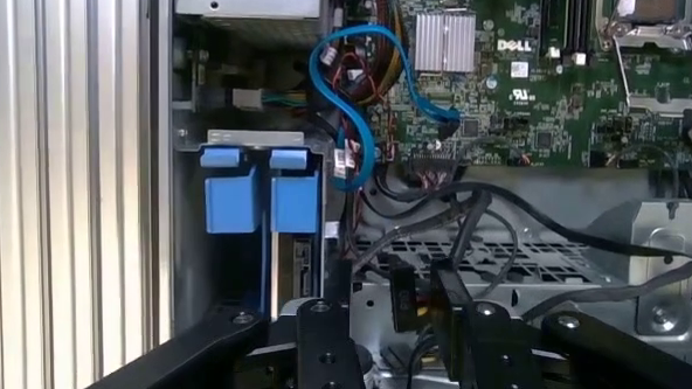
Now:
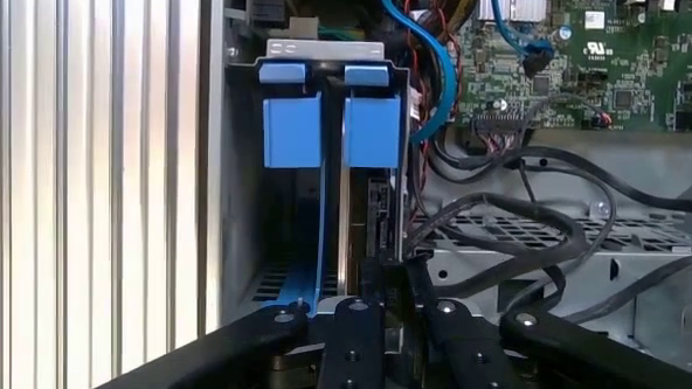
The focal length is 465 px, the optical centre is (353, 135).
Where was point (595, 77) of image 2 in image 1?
[518, 122]
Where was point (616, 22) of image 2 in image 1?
[539, 71]
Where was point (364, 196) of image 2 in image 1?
[290, 253]
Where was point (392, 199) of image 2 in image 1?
[313, 255]
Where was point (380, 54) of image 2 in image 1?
[300, 141]
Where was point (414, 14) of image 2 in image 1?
[352, 74]
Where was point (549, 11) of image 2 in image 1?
[479, 61]
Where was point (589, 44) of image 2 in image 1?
[514, 91]
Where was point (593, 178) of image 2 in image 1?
[518, 207]
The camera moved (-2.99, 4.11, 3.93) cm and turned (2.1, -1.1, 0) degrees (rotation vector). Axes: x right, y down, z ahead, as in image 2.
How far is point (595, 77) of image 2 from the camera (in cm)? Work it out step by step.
Same point in image 1: (518, 122)
Lens distortion: small
Without the rotation = (518, 122) rotated by (-2.1, 1.1, 0) degrees = (528, 139)
Parallax in x = 528 - 595 = -67 px
Pixels from centre = 528 - 353 = 175 px
Depth = (focal length · move right - pixels from centre · move ahead) / parallax = (465 · (-2.99) - 175 · 3.93) / (-67) = (-1390.35 - 687.75) / (-67) = -2078.1 / (-67) = 31.0 cm
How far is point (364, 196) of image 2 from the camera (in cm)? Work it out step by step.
Same point in image 1: (290, 253)
Lens distortion: small
Without the rotation = (290, 253) rotated by (-2.1, 1.1, 0) degrees = (298, 271)
Parallax in y = 271 - 196 = 75 px
Pixels from centre = 271 - 135 = 136 px
Depth = (focal length · move down - pixels from centre · move ahead) / parallax = (465 · 4.11 - 136 · 3.93) / 75 = (1911.15 - 534.48) / 75 = 1376.67 / 75 = 18.4 cm
